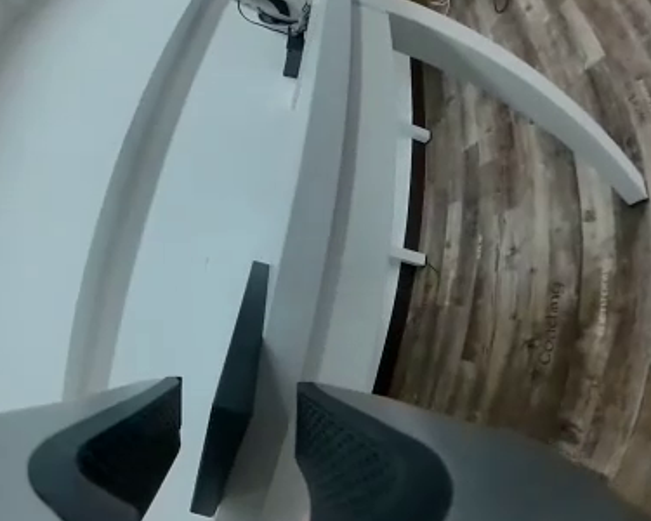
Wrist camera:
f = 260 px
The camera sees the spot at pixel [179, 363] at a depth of 37.8 inches.
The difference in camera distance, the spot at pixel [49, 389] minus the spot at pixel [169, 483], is -8.7 inches.
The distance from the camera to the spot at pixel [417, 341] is 50.6 inches.
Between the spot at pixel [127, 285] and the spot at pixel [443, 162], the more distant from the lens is the spot at pixel [443, 162].
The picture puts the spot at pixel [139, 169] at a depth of 38.2 inches.
